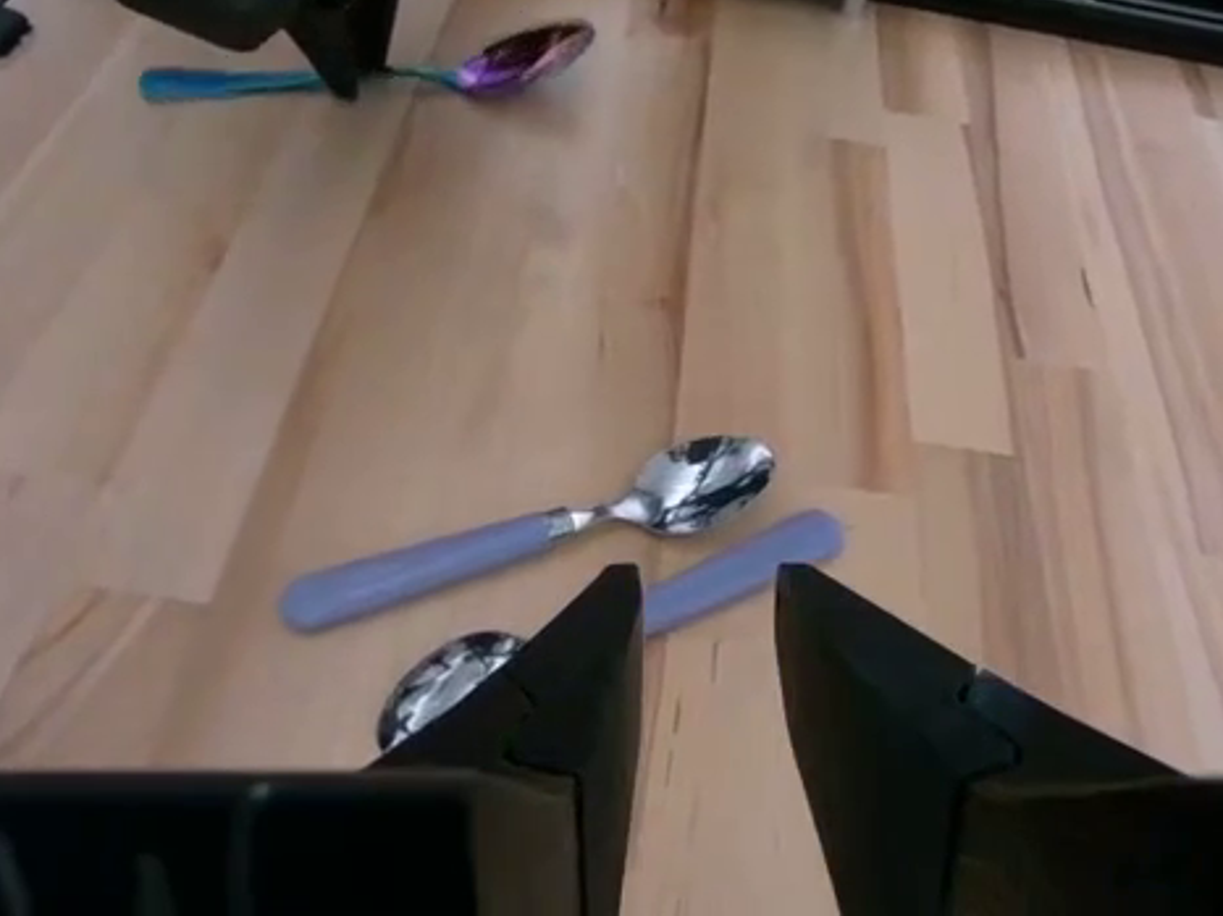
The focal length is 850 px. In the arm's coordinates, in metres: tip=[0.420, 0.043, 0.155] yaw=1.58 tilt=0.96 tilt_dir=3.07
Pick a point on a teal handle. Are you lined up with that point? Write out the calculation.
Teal handle: at (169, 85)
Spot straight below the gripper: (606, 835)
Gap right in the picture ≈ -0.211 m
Gap up in the picture ≈ 0.309 m
Picture right, in the arm's axes = (cos(yaw), sin(yaw)) = (cos(1.58), sin(1.58)) = (-0.009, 1.000)
Picture up, in the arm's axes = (-sin(yaw), cos(yaw)) = (-1.000, -0.009)
Move = gap right · picture right + gap up · picture up = -0.211 · (-0.009, 1.000) + 0.309 · (-1.000, -0.009) = (-0.307, -0.214) m
New position = tip + move = (0.420, 0.043) + (-0.307, -0.214) = (0.113, -0.171) m
Length of the move = √((-0.307)² + (-0.214)²) = 0.374 m
Lined up (within 0.02 m)? 0.374 ≥ 0.02, so no
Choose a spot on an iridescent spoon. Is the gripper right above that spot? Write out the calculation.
Iridescent spoon: at (531, 53)
Spot straight below the gripper: (606, 835)
Gap right in the picture ≈ -0.048 m
Gap up in the picture ≈ 0.336 m
Picture right, in the arm's axes = (cos(yaw), sin(yaw)) = (cos(1.58), sin(1.58)) = (-0.009, 1.000)
Picture up, in the arm's axes = (-sin(yaw), cos(yaw)) = (-1.000, -0.009)
Move = gap right · picture right + gap up · picture up = -0.048 · (-0.009, 1.000) + 0.336 · (-1.000, -0.009) = (-0.336, -0.051) m
New position = tip + move = (0.420, 0.043) + (-0.336, -0.051) = (0.084, -0.008) m
Length of the move = √((-0.336)² + (-0.051)²) = 0.340 m
Lined up (within 0.02 m)? 0.340 ≥ 0.02, so no
